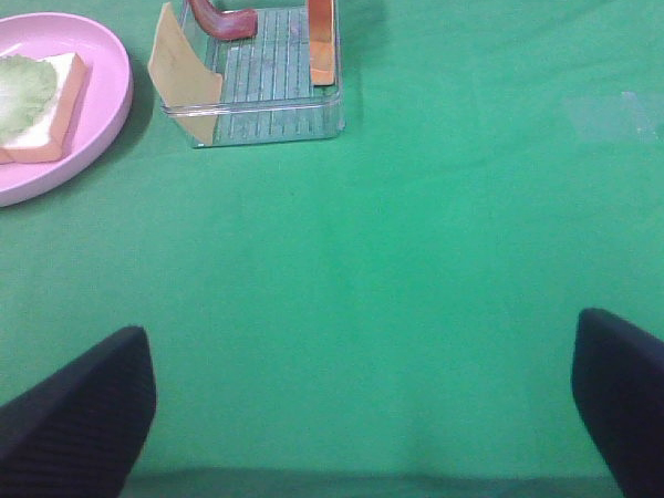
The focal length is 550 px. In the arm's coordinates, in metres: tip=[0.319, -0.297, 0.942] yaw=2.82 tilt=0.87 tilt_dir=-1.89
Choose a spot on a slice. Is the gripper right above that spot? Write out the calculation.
Slice: pixel (40, 143)
Spot straight below the gripper: (345, 455)
Offset right in the picture ≈ -0.229 m
Offset up in the picture ≈ 0.219 m
Picture right, in the arm's axes = (cos(yaw), sin(yaw)) = (cos(2.82), sin(2.82)) = (-0.949, 0.316)
Picture up, in the arm's axes = (-sin(yaw), cos(yaw)) = (-0.316, -0.949)
Move = offset right * picture right + offset up * picture up = -0.229 * (-0.949, 0.316) + 0.219 * (-0.316, -0.949) = (0.148, -0.280) m
New position = tip + move = (0.319, -0.297) + (0.148, -0.280) = (0.467, -0.577) m
Length of the move = sqrt(0.148^2 + (-0.280)^2) = 0.317 m
Lined up (within 0.02 m)? 0.317 >= 0.02, so no
